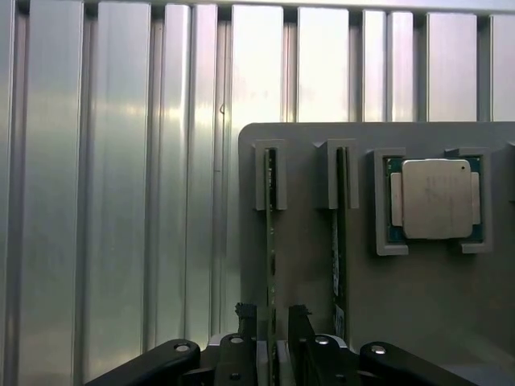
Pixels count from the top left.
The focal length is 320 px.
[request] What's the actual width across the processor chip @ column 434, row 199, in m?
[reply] approximately 0.050 metres
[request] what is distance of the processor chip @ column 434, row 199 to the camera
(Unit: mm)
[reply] approximately 168 millimetres
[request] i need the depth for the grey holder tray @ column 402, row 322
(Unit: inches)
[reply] approximately 7.1 inches
